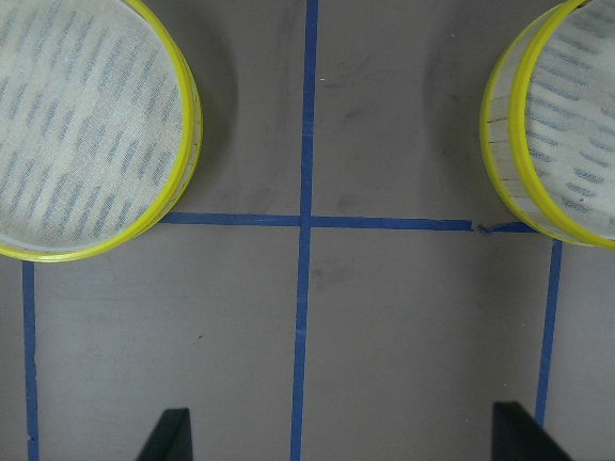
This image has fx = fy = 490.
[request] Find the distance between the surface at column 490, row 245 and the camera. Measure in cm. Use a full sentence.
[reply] The camera sees the surface at column 490, row 245 at a depth of 45.7 centimeters.
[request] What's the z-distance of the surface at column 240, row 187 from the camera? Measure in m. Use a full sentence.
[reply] From the viewpoint of this photo, the surface at column 240, row 187 is 0.436 meters away.
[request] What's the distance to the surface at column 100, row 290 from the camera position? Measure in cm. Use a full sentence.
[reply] The camera sees the surface at column 100, row 290 at a depth of 43.9 centimeters.
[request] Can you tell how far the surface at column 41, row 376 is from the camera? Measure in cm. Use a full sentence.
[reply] The surface at column 41, row 376 sits 44.5 centimeters from the camera.
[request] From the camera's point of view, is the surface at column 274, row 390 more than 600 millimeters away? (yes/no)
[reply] No.
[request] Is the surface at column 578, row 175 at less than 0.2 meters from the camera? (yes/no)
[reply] No.
